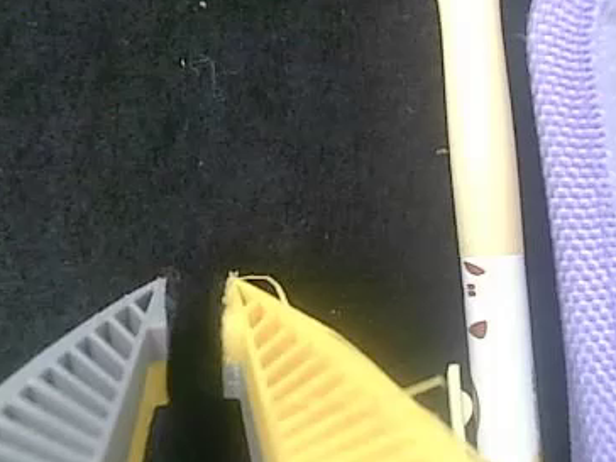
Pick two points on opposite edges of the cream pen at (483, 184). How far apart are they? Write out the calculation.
Actual size ≈ 1.2 cm
Edge pixels: (453, 187), (518, 181)
Size in the image = √((518 - 453)² + (187 - 181)²) = 65 px
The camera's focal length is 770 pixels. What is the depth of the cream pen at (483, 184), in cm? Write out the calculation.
Distance from the camera = focal length × actual size / size in the image = 770 × 1.2 / 65 = 14.2 cm
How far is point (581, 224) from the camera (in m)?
0.143
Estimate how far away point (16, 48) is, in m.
0.152
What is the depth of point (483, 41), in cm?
14.7
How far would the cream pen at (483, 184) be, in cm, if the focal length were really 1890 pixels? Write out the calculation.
Distance from the camera = focal length × actual size / size in the image = 1890 × 1.2 / 65 = 34.9 cm
